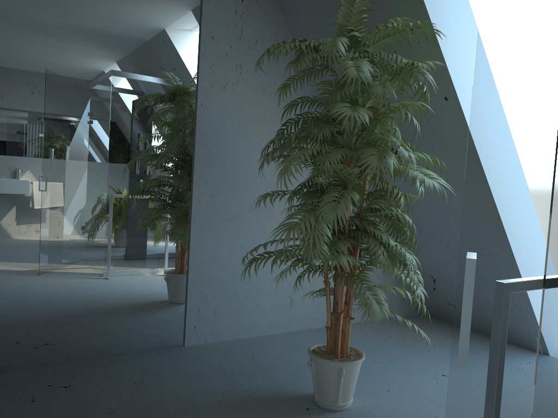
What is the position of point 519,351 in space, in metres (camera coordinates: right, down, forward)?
(0.34, 0.20, 0.67)

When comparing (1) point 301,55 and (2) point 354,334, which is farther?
(2) point 354,334

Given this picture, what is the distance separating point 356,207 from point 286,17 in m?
1.63

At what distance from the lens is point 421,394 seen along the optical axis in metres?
2.59

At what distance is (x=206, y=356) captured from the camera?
2939 mm

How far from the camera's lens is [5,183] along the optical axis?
250 cm

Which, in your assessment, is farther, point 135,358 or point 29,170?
point 135,358

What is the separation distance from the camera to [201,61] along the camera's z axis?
3.00 m

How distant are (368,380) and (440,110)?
159cm

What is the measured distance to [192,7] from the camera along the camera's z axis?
296 cm

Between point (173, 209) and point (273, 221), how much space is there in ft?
2.40

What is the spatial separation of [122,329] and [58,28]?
173 cm

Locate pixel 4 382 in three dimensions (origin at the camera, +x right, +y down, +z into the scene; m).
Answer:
(-1.38, 0.87, 2.42)

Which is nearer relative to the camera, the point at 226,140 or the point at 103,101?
the point at 103,101

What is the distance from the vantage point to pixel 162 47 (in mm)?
2879

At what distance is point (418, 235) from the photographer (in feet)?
12.0

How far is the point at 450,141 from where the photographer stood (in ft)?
9.36

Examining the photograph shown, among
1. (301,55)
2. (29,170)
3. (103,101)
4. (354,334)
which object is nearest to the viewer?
(301,55)

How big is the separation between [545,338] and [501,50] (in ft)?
1.32

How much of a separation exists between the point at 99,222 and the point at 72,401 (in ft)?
3.18

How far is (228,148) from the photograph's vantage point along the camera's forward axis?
3.15 meters

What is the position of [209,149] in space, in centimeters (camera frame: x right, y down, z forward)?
(-44, -38, 308)

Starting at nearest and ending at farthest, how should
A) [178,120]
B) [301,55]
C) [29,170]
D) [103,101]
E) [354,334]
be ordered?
[301,55] < [29,170] < [103,101] < [178,120] < [354,334]
